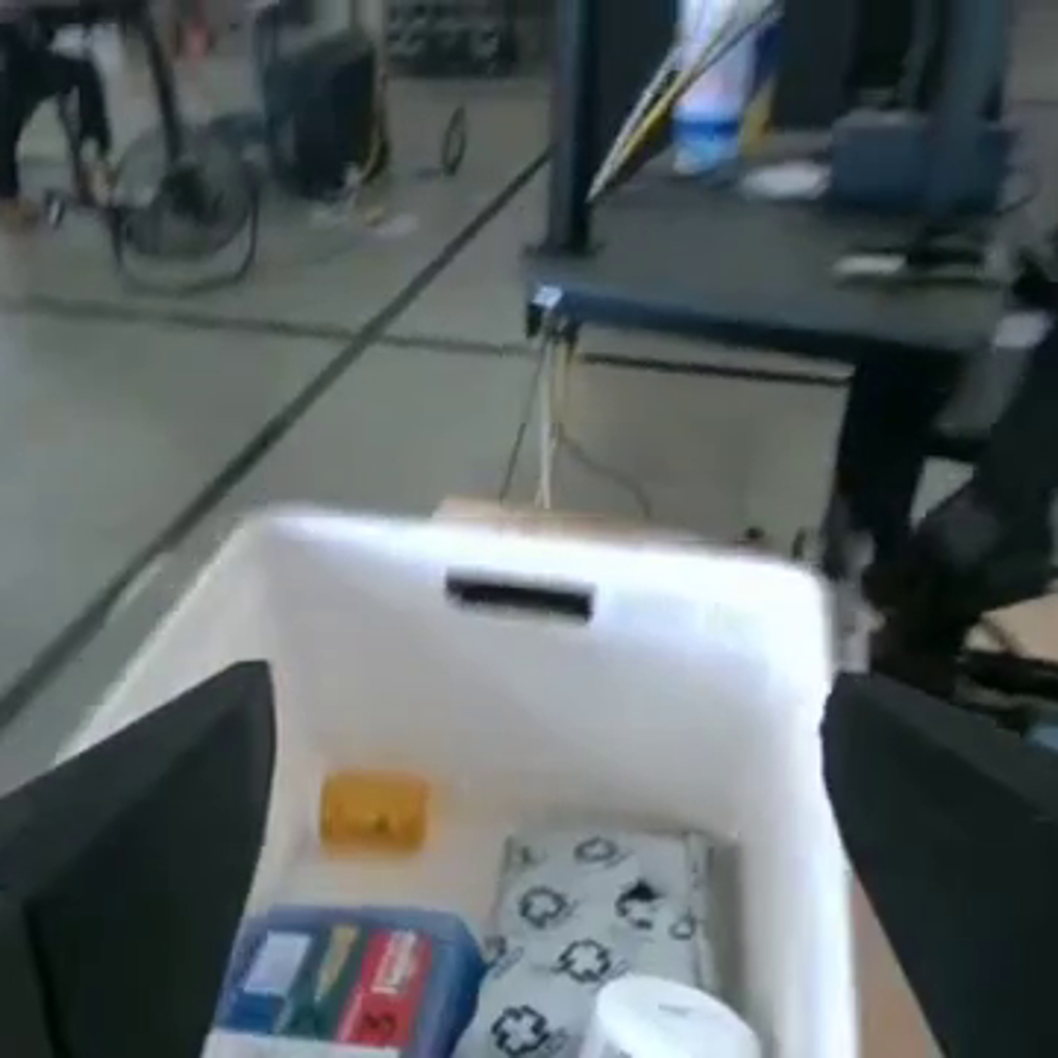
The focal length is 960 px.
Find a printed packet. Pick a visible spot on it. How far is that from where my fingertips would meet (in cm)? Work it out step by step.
Where the fingertips would meet: pixel (552, 705), depth ≈ 11.0 cm
Printed packet: pixel (589, 903), depth ≈ 47.5 cm
Ahead = object depth − fingertip depth = 47.5 − 11.0 = 36.5 cm
Right of the fingertips ≈ 5.3 cm
Down from the fingertips ≈ 16.4 cm
Straight-line distance = √(ahead² + right² + down²) = √(36.5² + 5.3² + 16.4²) = 40.4 cm
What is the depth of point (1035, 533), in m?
0.512
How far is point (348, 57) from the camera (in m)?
3.775
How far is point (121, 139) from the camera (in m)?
3.542
